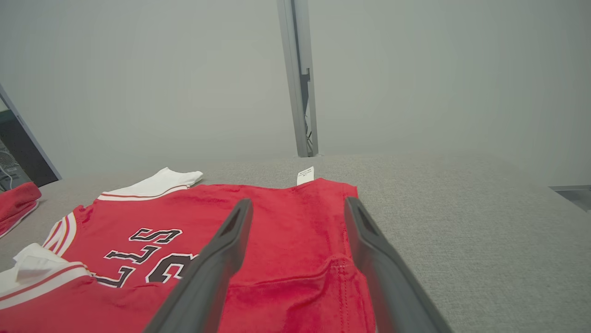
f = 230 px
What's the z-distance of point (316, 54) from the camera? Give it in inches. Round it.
Roughly 24in
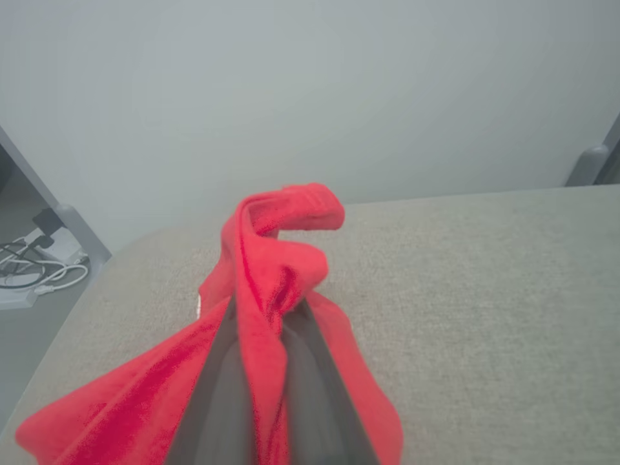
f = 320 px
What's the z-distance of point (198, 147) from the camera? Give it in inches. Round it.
Roughly 20in
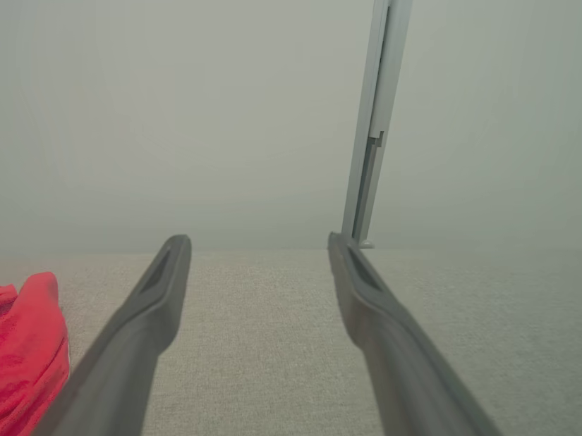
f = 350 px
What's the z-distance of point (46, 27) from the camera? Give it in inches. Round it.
Roughly 21in
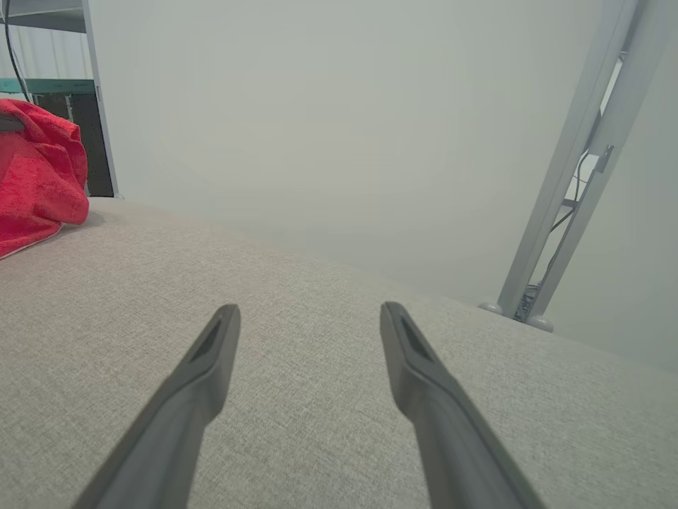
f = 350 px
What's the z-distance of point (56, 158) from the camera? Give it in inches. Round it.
Roughly 13in
